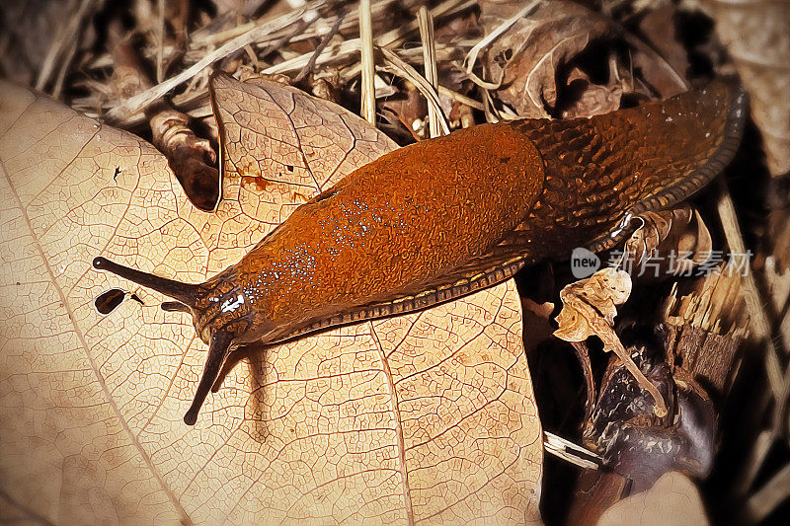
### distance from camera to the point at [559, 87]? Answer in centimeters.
12.7 centimetres

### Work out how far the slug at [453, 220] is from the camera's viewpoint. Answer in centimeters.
10.5 centimetres

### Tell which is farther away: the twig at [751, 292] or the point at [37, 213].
the twig at [751, 292]

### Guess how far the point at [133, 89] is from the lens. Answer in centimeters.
13.0 centimetres

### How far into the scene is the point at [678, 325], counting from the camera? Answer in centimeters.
11.8 centimetres

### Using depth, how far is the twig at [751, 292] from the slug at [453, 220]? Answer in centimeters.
5.3 centimetres

